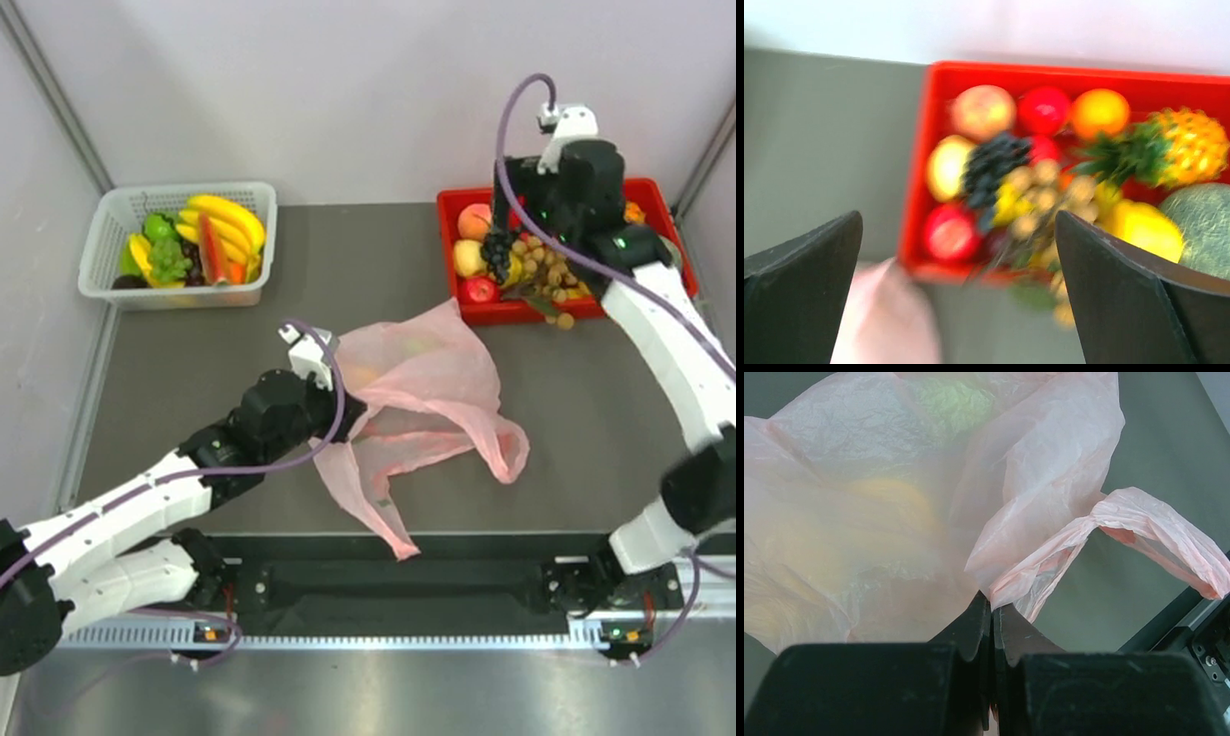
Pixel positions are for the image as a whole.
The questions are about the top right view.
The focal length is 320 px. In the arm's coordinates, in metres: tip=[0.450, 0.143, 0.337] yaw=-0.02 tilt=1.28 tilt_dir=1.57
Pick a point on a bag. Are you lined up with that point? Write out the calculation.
Bag: at (883, 319)
Where the gripper would land if it went straight down: (973, 275)
Gap right in the picture ~ -0.090 m
Gap up in the picture ~ -0.047 m
Picture right, in the arm's axes = (cos(yaw), sin(yaw)) = (cos(-0.02), sin(-0.02)) = (1.000, -0.020)
Picture up, in the arm's axes = (-sin(yaw), cos(yaw)) = (0.020, 1.000)
Move = gap right * picture right + gap up * picture up = -0.090 * (1.000, -0.020) + (-0.047) * (0.020, 1.000) = (-0.091, -0.045) m
Target = tip + move = (0.450, 0.143) + (-0.091, -0.045) = (0.359, 0.098) m
Length of the move = sqrt((-0.091)**2 + (-0.045)**2) = 0.102 m
Lined up (within 0.02 m)? 0.102 >= 0.02, so no
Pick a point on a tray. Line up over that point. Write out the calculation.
Tray: at (1031, 69)
Where the gripper would land if it went straight down: (973, 275)
Gap right in the picture ~ 0.083 m
Gap up in the picture ~ 0.272 m
Picture right, in the arm's axes = (cos(yaw), sin(yaw)) = (cos(-0.02), sin(-0.02)) = (1.000, -0.020)
Picture up, in the arm's axes = (-sin(yaw), cos(yaw)) = (0.020, 1.000)
Move = gap right * picture right + gap up * picture up = 0.083 * (1.000, -0.020) + 0.272 * (0.020, 1.000) = (0.088, 0.270) m
Target = tip + move = (0.450, 0.143) + (0.088, 0.270) = (0.538, 0.413) m
Length of the move = sqrt(0.088**2 + 0.270**2) = 0.284 m
Already lined up (within 0.02 m)? 0.284 >= 0.02, so no
